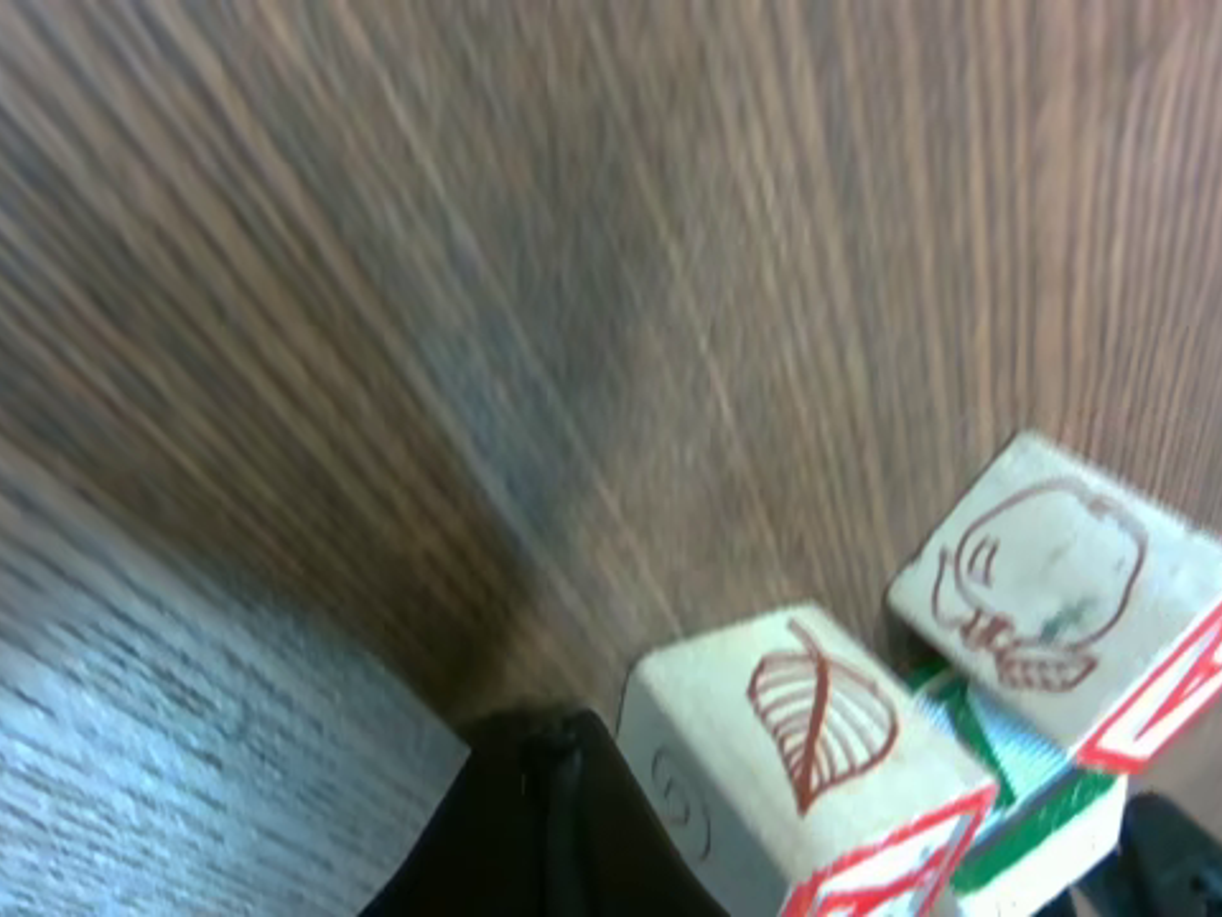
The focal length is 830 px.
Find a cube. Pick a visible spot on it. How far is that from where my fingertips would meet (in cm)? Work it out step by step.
Where the fingertips would meet: at (540, 753), depth ~ 9.5 cm
Cube: at (1093, 607), depth ~ 9.7 cm
Ahead = object depth - fingertip depth = 9.7 - 9.5 = 0.2 cm
Right of the fingertips ~ 6.6 cm
Down from the fingertips ~ -1.6 cm
Total distance = sqrt(ahead**2 + right**2 + down**2) = sqrt(0.2**2 + 6.6**2 + (-1.6)**2) = 6.8 cm
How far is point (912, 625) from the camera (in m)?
0.11
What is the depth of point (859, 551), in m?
0.11
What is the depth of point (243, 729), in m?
0.08
